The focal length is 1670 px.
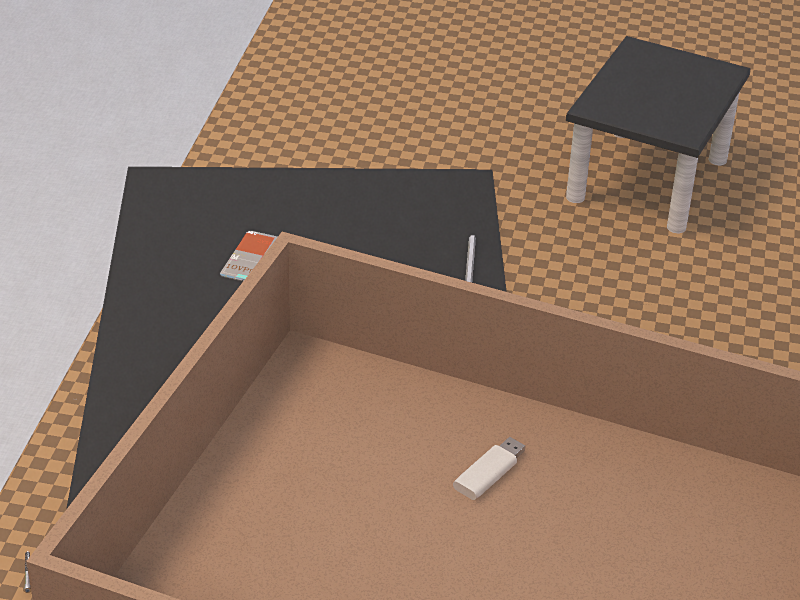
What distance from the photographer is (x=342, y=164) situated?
124.6 centimetres

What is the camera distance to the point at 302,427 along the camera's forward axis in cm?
101.7

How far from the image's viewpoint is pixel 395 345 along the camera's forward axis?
3.477 ft

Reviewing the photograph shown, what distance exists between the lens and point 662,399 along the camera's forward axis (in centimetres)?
100.2

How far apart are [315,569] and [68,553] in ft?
0.472

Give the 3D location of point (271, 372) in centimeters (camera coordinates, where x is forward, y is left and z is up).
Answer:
(105.5, 8.1, -4.6)

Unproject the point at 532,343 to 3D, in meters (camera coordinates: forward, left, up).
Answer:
(1.015, -0.081, -0.026)

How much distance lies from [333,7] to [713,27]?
324mm

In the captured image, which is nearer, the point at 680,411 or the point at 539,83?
the point at 680,411

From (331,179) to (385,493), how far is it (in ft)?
1.063

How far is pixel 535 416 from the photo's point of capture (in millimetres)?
1030

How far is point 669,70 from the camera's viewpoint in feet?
3.981

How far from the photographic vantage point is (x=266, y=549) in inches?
37.00

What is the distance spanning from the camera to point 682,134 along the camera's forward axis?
1148mm

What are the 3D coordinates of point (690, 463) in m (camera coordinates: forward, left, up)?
(1.002, -0.174, -0.098)

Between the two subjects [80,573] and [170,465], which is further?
[170,465]

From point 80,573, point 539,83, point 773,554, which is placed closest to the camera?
point 80,573

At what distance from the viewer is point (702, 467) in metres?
0.999

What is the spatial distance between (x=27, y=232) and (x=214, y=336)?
4.134 ft

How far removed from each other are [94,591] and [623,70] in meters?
0.586

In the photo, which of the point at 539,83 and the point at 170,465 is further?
the point at 539,83

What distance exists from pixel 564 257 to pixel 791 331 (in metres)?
0.164

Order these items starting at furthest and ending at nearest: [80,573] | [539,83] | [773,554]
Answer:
[539,83]
[773,554]
[80,573]
